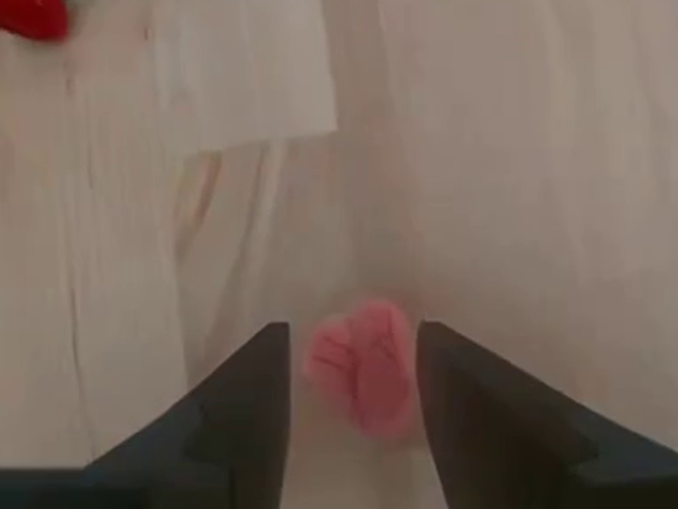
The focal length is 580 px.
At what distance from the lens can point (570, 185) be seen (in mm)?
140

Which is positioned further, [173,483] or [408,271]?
[408,271]

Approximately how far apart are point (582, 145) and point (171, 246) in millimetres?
105

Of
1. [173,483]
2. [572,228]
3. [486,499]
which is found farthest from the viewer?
[572,228]

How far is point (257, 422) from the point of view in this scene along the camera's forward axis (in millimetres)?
70

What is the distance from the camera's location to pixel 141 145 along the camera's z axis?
0.15m

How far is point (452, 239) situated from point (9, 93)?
0.429 feet

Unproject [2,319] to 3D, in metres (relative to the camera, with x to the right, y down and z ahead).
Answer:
(-0.092, 0.018, 0.153)

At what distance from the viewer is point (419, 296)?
141 millimetres

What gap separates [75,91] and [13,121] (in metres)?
0.02

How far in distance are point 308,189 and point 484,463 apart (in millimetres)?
86

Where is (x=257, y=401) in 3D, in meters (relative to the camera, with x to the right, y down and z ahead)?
(-0.011, 0.019, 0.074)

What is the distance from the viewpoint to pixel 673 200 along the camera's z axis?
13.8cm

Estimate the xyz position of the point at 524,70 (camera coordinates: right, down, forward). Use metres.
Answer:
(0.046, -0.046, 0.145)

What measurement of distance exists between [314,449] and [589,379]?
6.6 cm

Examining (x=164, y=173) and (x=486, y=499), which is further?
(x=164, y=173)

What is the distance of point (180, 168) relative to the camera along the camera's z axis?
5.98 inches

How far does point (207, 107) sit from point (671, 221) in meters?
0.12

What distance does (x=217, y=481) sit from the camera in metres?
0.05

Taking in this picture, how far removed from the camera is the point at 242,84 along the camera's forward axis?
0.15 metres

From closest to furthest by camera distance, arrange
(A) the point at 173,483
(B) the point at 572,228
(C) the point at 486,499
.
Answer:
(A) the point at 173,483
(C) the point at 486,499
(B) the point at 572,228

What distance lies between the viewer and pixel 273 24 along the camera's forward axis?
0.15m
